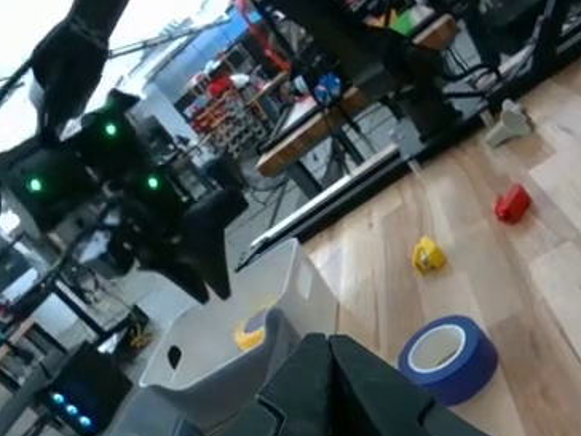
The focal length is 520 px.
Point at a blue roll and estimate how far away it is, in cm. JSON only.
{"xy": [447, 361], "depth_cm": 33.5}
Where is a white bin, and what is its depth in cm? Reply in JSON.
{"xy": [209, 320], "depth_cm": 61.9}
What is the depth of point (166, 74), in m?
4.736
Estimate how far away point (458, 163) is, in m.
0.646
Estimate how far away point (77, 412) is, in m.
3.570
